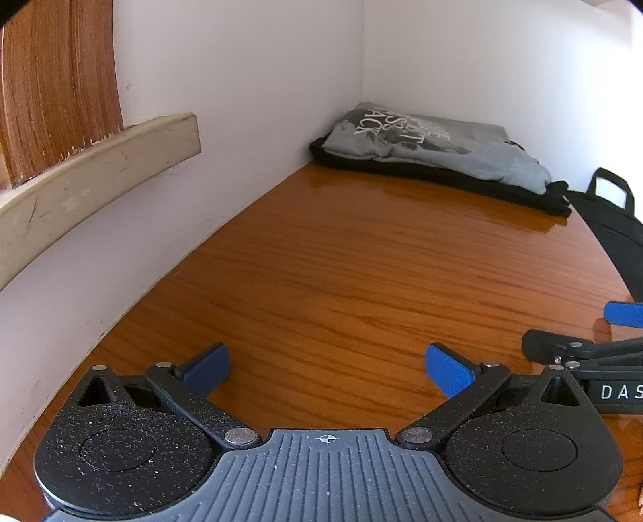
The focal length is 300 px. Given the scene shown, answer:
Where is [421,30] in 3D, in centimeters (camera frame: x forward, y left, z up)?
(44.2, -19.4, 50.4)

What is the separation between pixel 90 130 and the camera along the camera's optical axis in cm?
12.2

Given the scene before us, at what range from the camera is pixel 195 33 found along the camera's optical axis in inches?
6.10

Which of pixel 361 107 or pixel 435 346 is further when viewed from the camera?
pixel 361 107

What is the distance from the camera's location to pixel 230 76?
0.696ft

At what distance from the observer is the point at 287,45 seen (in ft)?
0.905

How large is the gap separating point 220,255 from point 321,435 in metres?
0.202

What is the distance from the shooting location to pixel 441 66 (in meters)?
0.478

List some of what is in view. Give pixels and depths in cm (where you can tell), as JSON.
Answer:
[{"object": "folded black garment", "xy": [442, 176], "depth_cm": 35.8}, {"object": "folded grey printed T-shirt", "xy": [437, 148], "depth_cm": 36.0}, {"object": "black bag", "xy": [611, 224]}, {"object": "beige ledge", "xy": [100, 160]}, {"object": "wooden table", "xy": [342, 273], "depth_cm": 21.9}]

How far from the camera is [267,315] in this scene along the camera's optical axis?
0.608 ft

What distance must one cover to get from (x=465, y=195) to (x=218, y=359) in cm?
34.2

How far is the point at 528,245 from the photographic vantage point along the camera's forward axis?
0.837 ft

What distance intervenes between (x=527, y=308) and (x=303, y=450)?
0.205 m

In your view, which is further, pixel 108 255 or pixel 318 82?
pixel 318 82

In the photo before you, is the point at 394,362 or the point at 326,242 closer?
the point at 394,362

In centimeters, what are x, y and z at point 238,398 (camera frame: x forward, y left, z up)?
(13.9, 4.6, -6.4)

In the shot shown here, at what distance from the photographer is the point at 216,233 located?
26.2cm

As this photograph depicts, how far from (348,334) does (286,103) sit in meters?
0.285
